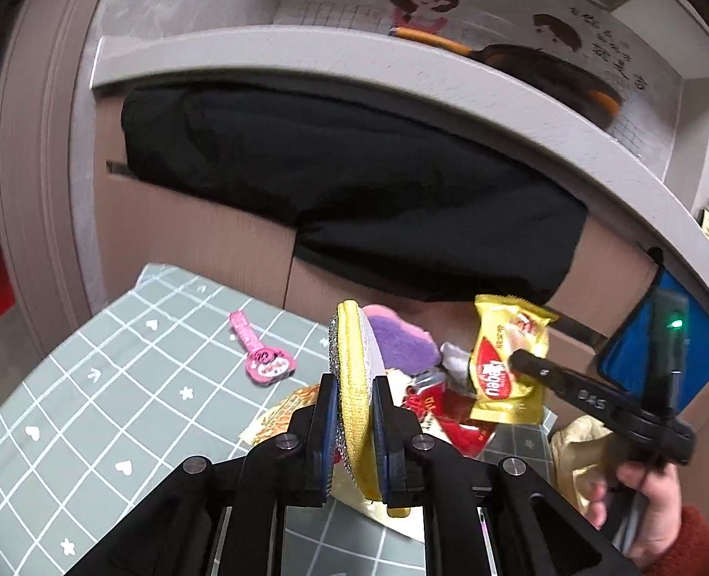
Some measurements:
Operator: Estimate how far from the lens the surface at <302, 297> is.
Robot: 39.4 centimetres
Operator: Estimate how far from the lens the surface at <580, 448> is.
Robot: 25.3 centimetres
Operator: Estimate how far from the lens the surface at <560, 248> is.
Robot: 25.4 centimetres
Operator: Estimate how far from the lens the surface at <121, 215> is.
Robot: 42.6 centimetres
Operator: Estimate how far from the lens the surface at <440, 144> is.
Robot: 26.1 centimetres
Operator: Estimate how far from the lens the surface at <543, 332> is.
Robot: 23.9 centimetres
